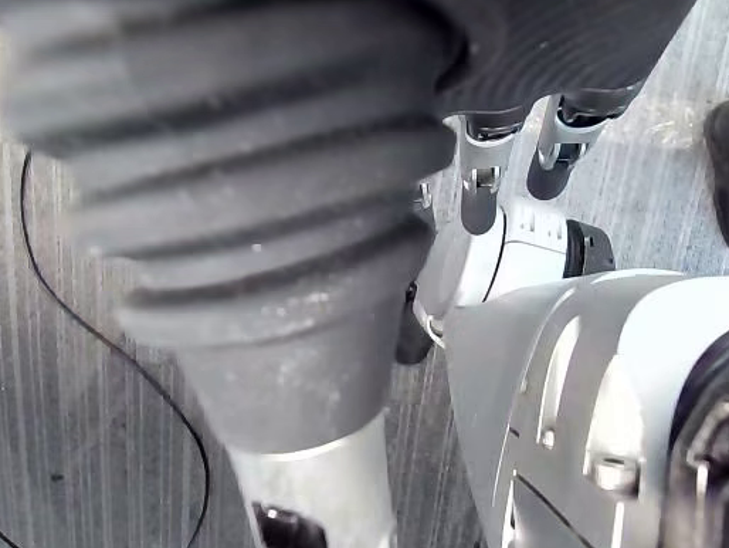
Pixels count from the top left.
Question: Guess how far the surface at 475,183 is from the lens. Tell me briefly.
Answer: The camera is 7.6 in from the surface at 475,183.

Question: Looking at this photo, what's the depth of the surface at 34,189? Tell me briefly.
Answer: About 25.1 in.

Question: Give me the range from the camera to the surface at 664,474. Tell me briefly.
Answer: 3.0 in, roughly.

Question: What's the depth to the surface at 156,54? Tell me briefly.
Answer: That's 1.6 in.

